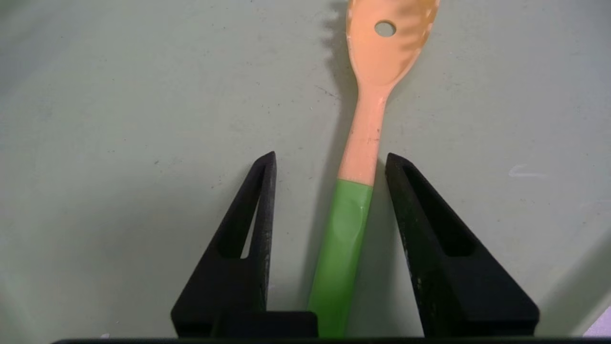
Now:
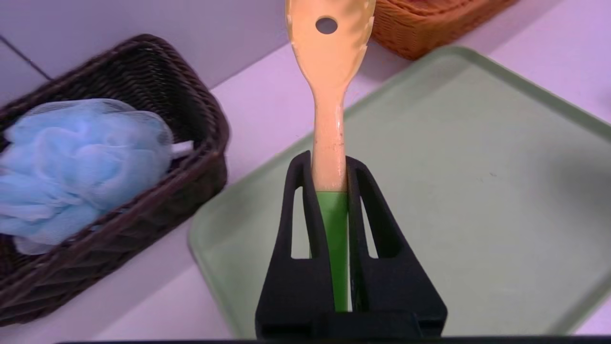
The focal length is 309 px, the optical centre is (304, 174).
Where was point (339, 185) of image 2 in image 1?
moved
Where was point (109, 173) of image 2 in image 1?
out of view
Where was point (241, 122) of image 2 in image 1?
out of view
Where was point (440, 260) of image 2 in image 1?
[412, 129]
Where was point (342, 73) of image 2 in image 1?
moved
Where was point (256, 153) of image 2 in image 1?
out of view
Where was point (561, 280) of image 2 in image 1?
out of view
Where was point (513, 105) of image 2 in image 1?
out of view
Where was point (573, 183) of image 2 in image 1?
out of view
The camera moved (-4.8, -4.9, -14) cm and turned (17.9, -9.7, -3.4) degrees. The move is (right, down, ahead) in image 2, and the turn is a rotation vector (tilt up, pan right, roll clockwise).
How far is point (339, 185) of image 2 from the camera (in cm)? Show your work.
Same point in image 1: it moved, so can't triangulate
Depth by eye: about 10.5 cm
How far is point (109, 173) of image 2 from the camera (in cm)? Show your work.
Same point in image 1: out of view, so can't triangulate
Depth by eye: about 24.6 cm
